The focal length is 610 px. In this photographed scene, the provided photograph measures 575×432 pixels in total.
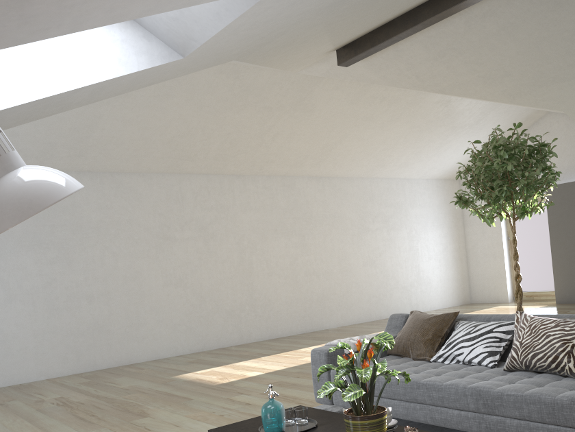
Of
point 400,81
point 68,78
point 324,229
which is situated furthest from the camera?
point 324,229

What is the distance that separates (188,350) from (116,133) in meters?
3.37

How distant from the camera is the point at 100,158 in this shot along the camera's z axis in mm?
8647

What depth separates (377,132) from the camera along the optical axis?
405 inches

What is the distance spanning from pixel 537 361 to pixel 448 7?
12.9 ft

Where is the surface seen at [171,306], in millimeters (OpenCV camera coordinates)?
(-1749, 1375, 9252)

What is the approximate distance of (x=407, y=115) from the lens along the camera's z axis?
10.1 m

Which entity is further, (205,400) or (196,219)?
(196,219)

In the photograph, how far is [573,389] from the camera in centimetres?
286

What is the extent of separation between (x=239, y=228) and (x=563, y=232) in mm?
6010

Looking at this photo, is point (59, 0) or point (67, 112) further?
point (67, 112)

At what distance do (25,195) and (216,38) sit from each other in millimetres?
3086

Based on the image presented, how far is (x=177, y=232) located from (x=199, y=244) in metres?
0.40

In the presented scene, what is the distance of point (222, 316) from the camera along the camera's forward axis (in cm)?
971

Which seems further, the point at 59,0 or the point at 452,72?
the point at 452,72

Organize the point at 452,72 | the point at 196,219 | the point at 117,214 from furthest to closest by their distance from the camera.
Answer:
the point at 196,219
the point at 117,214
the point at 452,72

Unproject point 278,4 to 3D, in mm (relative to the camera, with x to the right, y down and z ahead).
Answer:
(-45, -1151, 3450)

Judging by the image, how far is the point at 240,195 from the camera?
1018 centimetres

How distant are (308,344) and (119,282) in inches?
113

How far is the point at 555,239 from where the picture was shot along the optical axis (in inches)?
439

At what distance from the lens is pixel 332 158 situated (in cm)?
1068

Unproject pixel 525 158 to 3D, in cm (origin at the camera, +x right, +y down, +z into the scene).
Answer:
(174, -42, 438)

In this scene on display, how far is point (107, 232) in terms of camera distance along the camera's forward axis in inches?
349
